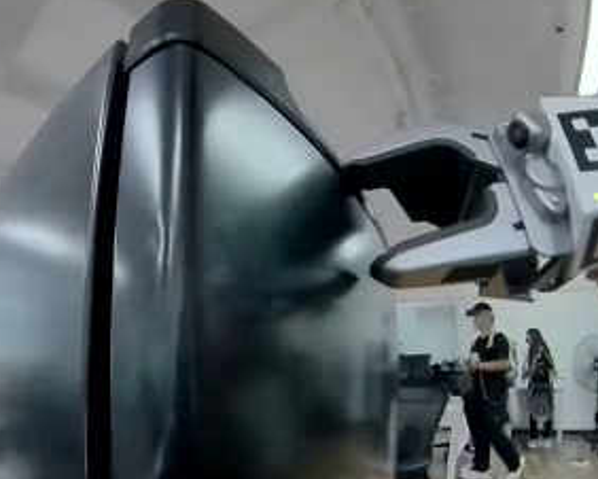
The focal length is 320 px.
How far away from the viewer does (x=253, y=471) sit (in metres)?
0.090

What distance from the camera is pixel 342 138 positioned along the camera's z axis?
13.177 ft

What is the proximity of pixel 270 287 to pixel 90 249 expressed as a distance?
69mm

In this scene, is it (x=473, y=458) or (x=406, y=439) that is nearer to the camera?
(x=406, y=439)

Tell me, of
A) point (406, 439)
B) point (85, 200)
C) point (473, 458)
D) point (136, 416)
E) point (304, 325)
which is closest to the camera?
point (136, 416)

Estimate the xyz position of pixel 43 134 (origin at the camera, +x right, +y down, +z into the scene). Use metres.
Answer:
(-0.133, -0.069, 0.146)

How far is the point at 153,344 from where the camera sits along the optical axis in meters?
0.086

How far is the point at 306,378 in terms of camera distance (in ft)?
0.418

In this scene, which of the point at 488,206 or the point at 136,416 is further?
the point at 488,206

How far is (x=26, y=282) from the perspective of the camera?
0.113 meters

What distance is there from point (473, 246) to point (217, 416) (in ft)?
0.565

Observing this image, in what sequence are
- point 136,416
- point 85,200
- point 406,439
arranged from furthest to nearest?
point 406,439, point 85,200, point 136,416

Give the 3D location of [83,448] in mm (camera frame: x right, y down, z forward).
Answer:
(-71, 69, 76)

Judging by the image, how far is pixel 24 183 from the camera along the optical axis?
5.55 inches

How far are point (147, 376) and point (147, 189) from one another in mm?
64

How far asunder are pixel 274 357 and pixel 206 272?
0.138 feet

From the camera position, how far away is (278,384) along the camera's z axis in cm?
11.2

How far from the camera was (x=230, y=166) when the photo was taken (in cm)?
12.2

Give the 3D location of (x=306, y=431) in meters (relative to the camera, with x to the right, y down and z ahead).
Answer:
(0.007, 0.078, 0.119)

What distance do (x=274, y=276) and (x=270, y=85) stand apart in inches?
3.78

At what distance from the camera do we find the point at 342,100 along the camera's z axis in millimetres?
3410

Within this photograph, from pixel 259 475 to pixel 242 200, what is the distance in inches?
4.01
